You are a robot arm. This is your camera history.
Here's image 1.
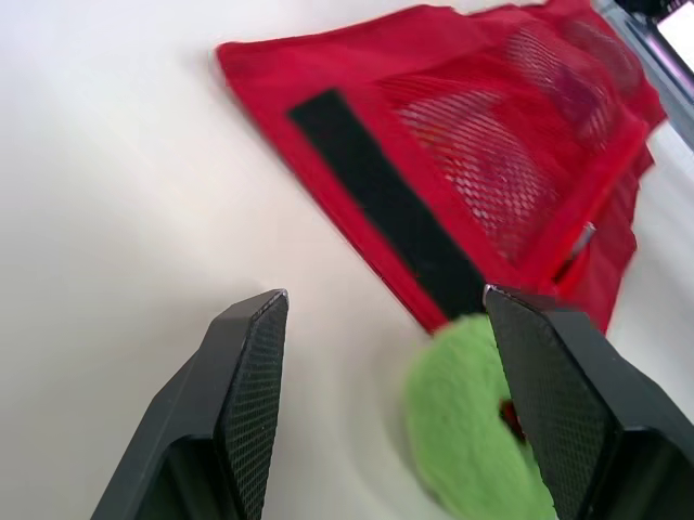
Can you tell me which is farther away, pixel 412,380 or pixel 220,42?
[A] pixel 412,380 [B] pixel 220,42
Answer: [B]
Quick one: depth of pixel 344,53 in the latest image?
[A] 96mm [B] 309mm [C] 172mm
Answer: [C]
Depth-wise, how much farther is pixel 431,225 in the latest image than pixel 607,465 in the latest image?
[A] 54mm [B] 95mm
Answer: [B]
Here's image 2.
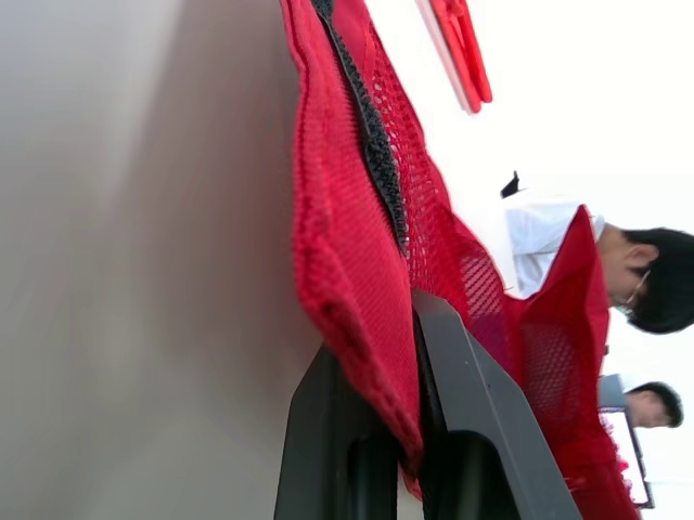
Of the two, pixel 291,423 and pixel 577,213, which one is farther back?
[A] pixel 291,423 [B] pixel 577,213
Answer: [B]
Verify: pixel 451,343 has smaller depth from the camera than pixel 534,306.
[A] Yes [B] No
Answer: [A]
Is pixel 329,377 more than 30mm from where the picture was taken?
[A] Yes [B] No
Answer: [A]
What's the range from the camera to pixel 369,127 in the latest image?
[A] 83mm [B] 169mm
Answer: [A]
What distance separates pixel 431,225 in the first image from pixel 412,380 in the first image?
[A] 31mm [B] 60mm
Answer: [B]
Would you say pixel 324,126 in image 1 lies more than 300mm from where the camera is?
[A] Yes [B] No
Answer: [B]
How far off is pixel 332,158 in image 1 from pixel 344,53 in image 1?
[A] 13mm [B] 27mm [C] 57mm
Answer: [C]
